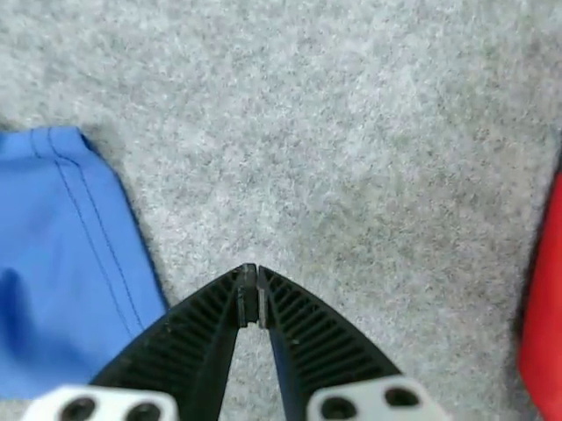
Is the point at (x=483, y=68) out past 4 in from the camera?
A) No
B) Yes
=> B
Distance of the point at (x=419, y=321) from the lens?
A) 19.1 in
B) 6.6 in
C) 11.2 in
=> B
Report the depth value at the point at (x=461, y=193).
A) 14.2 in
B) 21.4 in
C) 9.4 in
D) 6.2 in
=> D
